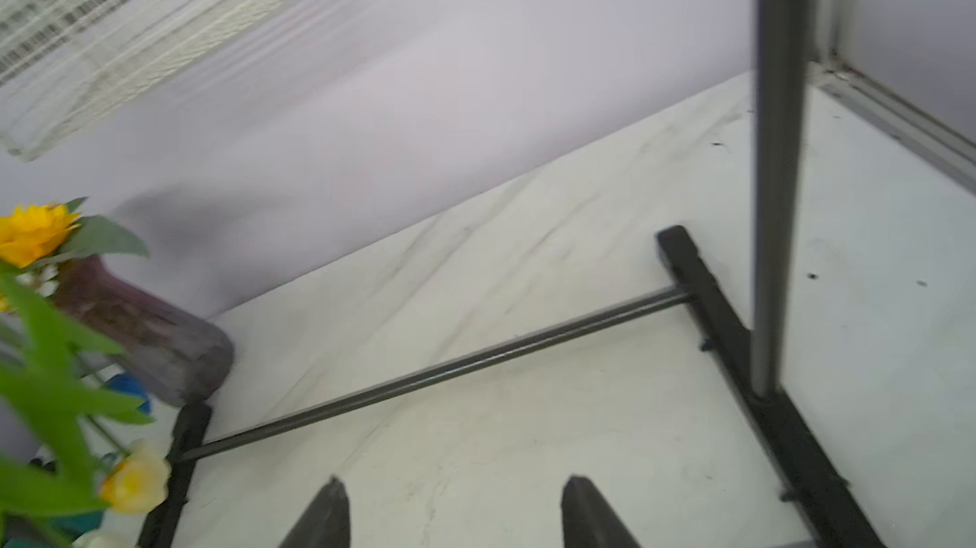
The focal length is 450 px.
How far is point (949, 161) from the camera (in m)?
0.378
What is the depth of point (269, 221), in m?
0.622
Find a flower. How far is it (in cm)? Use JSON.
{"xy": [22, 237], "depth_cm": 41.3}
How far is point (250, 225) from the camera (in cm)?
62.6
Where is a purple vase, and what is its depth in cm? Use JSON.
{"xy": [179, 358], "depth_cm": 54.4}
